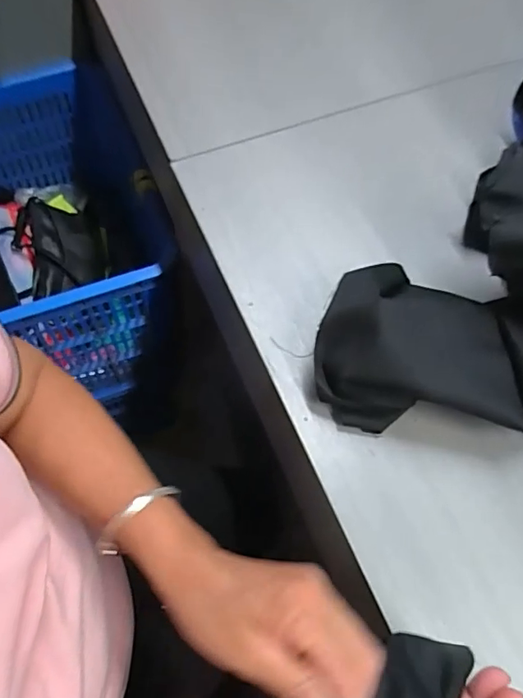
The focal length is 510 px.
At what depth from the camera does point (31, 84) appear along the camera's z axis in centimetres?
83.9

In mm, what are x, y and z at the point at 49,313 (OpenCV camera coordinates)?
(-286, -34, 678)

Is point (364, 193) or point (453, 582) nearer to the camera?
point (453, 582)

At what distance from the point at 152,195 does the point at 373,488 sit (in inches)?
20.70

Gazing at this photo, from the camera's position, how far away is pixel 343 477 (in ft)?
1.46

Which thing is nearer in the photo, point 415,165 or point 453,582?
point 453,582

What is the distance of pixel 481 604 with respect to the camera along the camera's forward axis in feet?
1.33

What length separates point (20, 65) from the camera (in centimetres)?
81.8

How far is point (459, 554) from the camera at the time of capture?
42.8 cm

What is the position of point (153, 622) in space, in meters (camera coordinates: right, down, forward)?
(-0.112, 0.285, 0.470)

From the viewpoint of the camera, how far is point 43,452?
332mm

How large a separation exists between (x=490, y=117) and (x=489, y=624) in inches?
19.76

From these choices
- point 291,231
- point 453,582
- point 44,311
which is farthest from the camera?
point 44,311

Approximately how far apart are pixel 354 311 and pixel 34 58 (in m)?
0.68

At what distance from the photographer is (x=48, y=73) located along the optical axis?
0.83 metres

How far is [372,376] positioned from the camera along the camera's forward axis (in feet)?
1.43

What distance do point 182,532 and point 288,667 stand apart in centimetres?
10.1

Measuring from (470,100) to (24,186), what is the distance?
0.73 metres

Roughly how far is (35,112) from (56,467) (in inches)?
28.93

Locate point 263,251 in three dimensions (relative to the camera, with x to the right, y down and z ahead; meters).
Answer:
(-0.002, -0.089, 0.563)

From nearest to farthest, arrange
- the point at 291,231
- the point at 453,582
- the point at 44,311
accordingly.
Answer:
1. the point at 453,582
2. the point at 291,231
3. the point at 44,311

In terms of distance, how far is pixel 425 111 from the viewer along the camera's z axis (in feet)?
2.09
